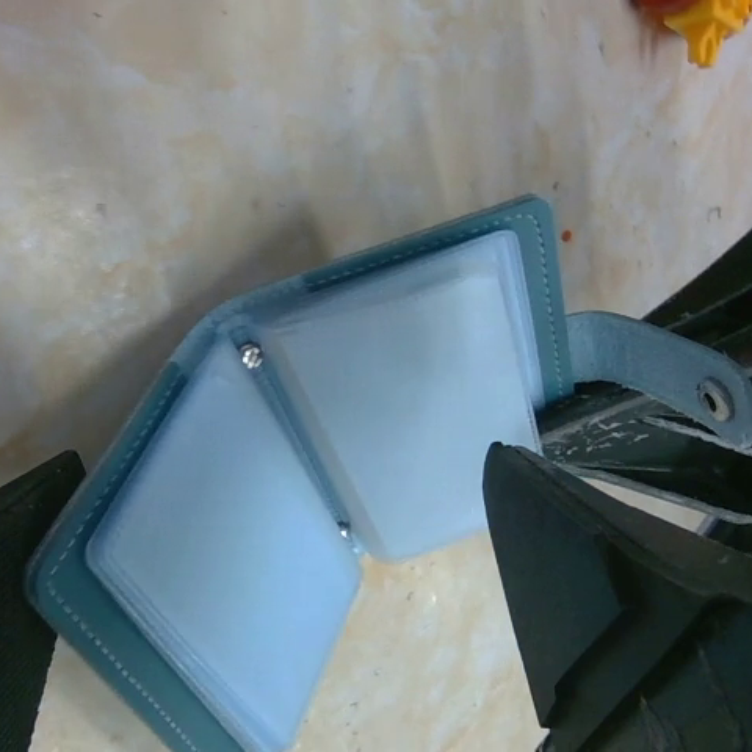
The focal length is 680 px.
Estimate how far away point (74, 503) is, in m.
0.119
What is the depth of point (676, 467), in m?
0.200
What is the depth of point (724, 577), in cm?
8.1
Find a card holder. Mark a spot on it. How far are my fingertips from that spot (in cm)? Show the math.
Where the fingertips would meet: pixel (294, 464), depth ≈ 14.9 cm
Card holder: pixel (340, 390), depth ≈ 15.8 cm
Forward = object depth - fingertip depth = 15.8 - 14.9 = 0.9 cm
Right of the fingertips ≈ 1.1 cm
Down from the fingertips ≈ -1.6 cm
Straight-line distance = sqrt(forward^2 + right^2 + down^2) = sqrt(0.9^2 + 1.1^2 + (-1.6)^2) = 2.1 cm
